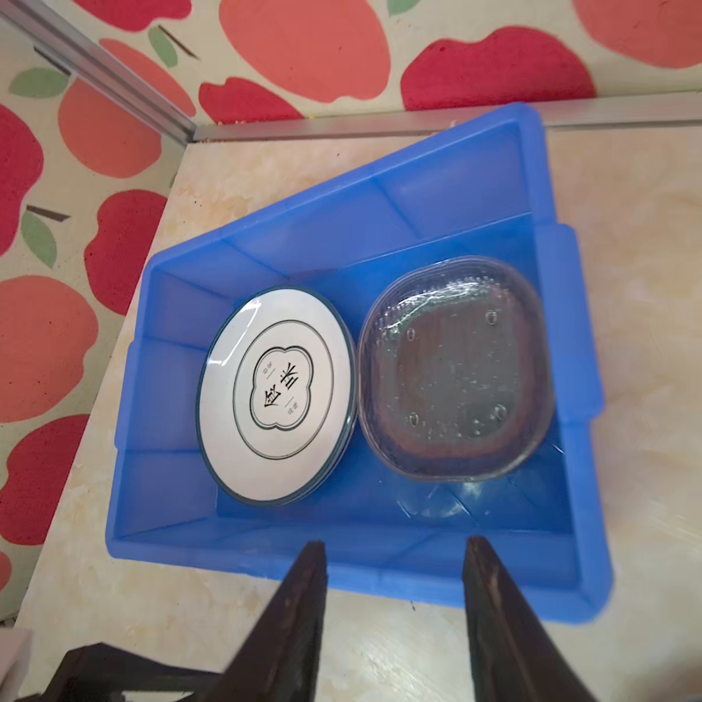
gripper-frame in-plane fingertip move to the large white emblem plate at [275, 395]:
4.2 in to the left and 5.0 in down
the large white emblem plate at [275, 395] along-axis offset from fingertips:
9.7 in
